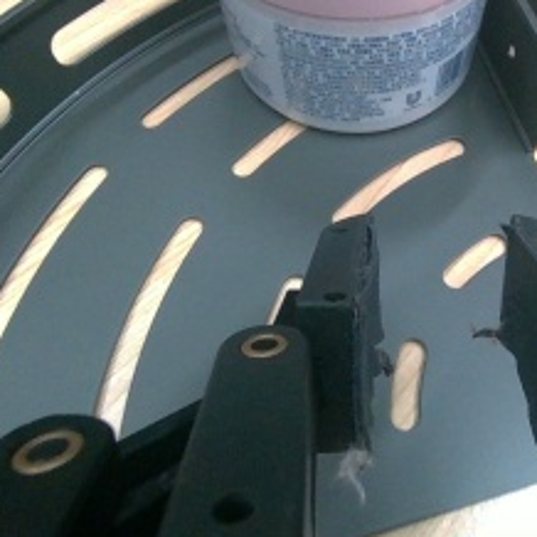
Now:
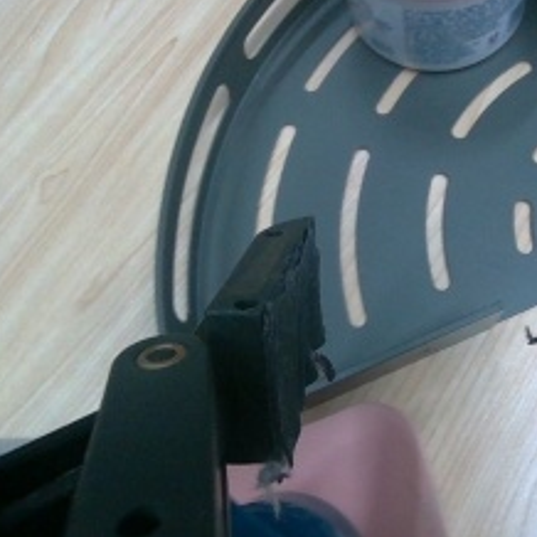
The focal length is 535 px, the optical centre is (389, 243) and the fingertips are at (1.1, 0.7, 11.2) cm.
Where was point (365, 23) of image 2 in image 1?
[244, 51]
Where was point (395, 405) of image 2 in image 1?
out of view
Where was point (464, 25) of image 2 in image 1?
[366, 66]
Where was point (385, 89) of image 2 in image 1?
[254, 144]
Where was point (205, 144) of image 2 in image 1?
out of view
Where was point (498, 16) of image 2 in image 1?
[421, 65]
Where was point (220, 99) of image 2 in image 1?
out of view
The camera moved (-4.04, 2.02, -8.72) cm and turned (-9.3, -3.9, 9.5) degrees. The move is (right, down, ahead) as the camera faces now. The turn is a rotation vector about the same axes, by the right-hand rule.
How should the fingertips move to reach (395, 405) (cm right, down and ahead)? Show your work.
In image 1: out of view, so can't triangulate
Depth ≈ 22.3 cm
Right of the camera = (x − centre x) × depth ÷ focal length = (395 − 389) × 22.3 ÷ 535 = 0.3 cm
Down from the camera = (y − centre y) × depth ÷ focal length = (405 − 243) × 22.3 ÷ 535 = 6.8 cm
Offset = (right, down, depth) − fingertips = (0.3, 6.8, 22.3) − (1.1, 0.7, 11.2) = (-0.8, 6.1, 11.1) cm
Is that point where the fingertips would close? no
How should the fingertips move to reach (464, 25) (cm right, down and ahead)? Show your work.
In image 1: (366, 66)
Lens distortion: small
Without the rotation = (366, 66) rotated by (9.3, 3.9, -9.5) degrees = (364, -32)
Shift in x = 364 − 464 = -100 px
Pixels from centre = 364 − 389 = -25 px
Depth = (focal length × move right − pixels from centre × move ahead) ÷ shift = (535 × (-4.04) − (-25) × (-8.72)) ÷ (-100) = (-2161.4 − 218) ÷ (-100) = -2379.4 ÷ (-100) = 23.8 cm
Right of the camera = (x − centre x) × depth ÷ focal length = (464 − 389) × 23.8 ÷ 535 = 3.3 cm
Down from the camera = (y − centre y) × depth ÷ focal length = (25 − 243) × 23.8 ÷ 535 = -9.7 cm
Offset = (right, down, depth) − fingertips = (3.3, -9.7, 23.8) − (1.1, 0.7, 11.2) = (2.2, -10.4, 12.6) cm
Is that point where the fingertips would close? no
